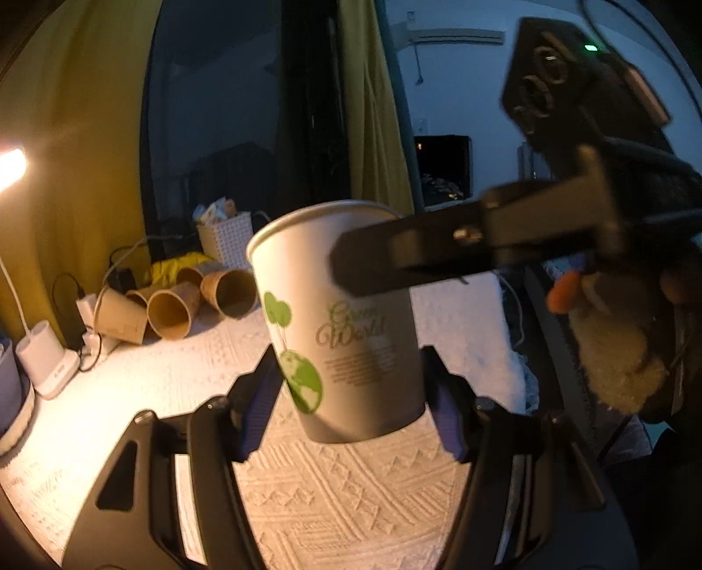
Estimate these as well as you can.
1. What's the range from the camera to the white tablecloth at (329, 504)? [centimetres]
13.9 cm
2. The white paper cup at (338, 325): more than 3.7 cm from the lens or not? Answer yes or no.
yes
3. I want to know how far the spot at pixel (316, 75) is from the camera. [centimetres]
88.0 cm
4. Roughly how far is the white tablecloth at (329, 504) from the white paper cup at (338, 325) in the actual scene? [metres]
0.142 m
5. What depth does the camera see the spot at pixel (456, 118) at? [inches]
68.2 in
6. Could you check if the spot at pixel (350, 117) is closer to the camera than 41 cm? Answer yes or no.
no
